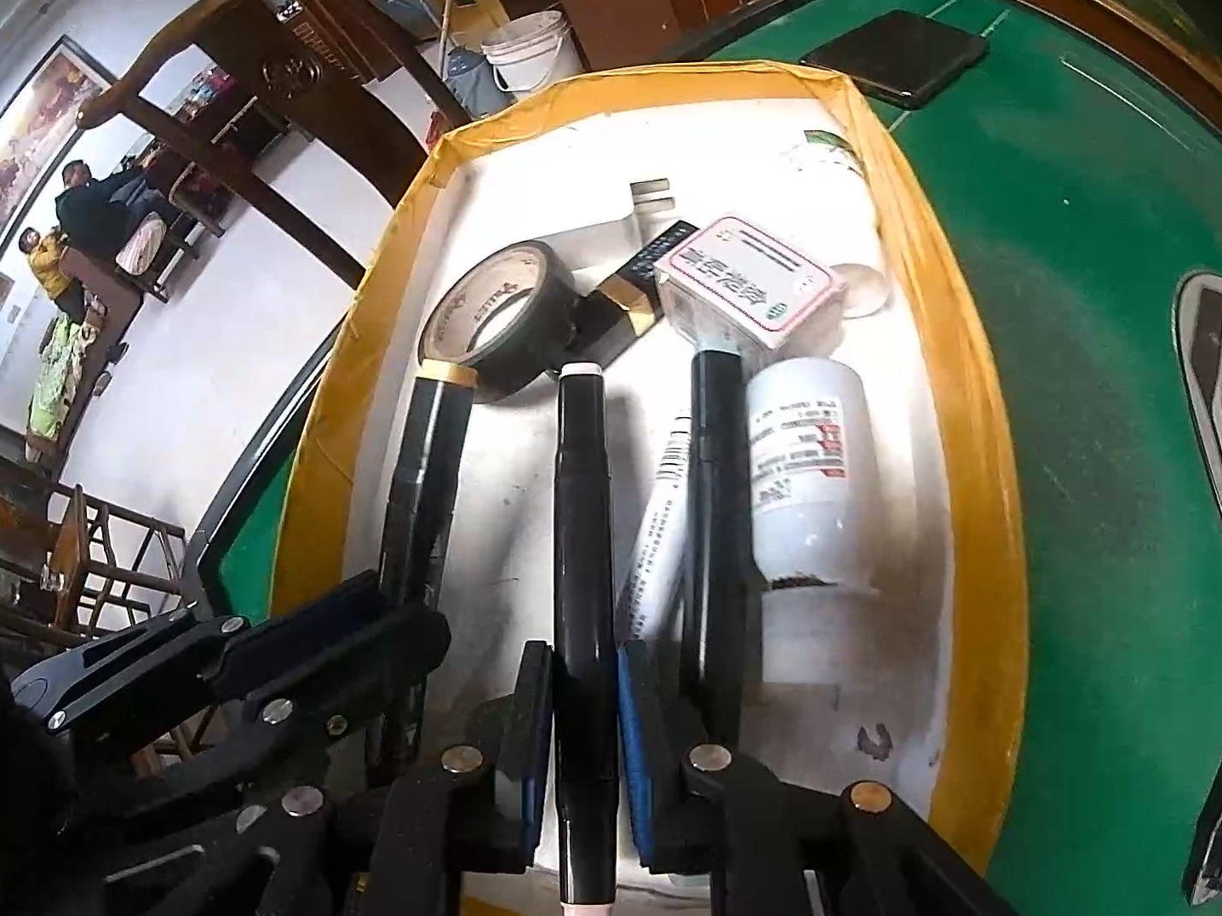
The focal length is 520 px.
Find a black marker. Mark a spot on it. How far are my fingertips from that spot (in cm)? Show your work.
Where the fingertips would meet: pixel (590, 663), depth ≈ 12.9 cm
Black marker: pixel (584, 543), depth ≈ 12.4 cm
Forward = object depth − fingertip depth = 12.4 − 12.9 = -0.5 cm
Right of the fingertips ≈ -0.1 cm
Down from the fingertips ≈ -3.1 cm
Total distance = √(forward² + right² + down²) = √((-0.5)² + (-0.1)² + (-3.1)²) = 3.1 cm
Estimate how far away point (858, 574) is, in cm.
10.4
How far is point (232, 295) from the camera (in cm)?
194.6
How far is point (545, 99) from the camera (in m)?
0.170
